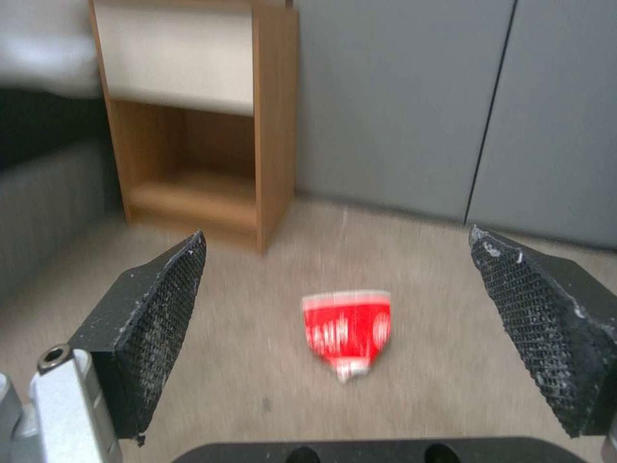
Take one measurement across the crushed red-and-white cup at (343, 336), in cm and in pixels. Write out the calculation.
Physical span ≈ 14.6 cm
Edges: (306, 339), (389, 333)
Apparent span = √((389 − 306)² + (339 − 333)²) = 83 px
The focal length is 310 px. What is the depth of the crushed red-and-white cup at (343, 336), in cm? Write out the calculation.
Depth = focal length × physical span ÷ apparent span = 310 × 14.6 ÷ 83 = 54.5 cm
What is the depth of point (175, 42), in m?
0.61
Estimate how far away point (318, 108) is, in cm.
87.5
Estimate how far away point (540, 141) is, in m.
0.80
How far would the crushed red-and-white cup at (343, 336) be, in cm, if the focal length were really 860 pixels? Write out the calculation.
Depth = focal length × physical span ÷ apparent span = 860 × 14.6 ÷ 83 = 151.3 cm
